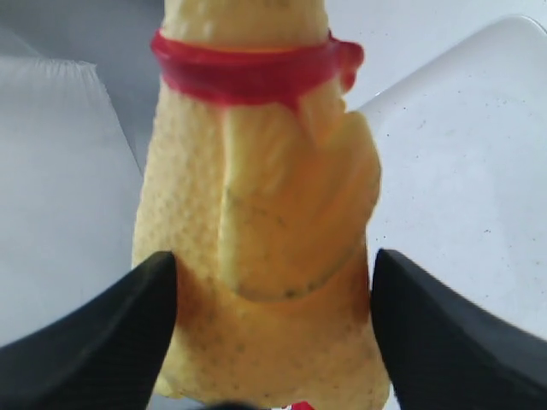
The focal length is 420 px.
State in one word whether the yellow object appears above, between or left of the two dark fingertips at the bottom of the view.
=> Between
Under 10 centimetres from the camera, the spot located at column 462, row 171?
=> Nope.
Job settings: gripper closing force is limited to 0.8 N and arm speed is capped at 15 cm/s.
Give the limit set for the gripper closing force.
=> 0.8 N
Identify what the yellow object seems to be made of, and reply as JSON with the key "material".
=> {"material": "fabric"}
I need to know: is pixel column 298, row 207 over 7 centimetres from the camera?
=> Yep.
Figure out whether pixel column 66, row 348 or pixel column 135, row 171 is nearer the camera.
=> Pixel column 66, row 348.
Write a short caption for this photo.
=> Yellow object with a red band
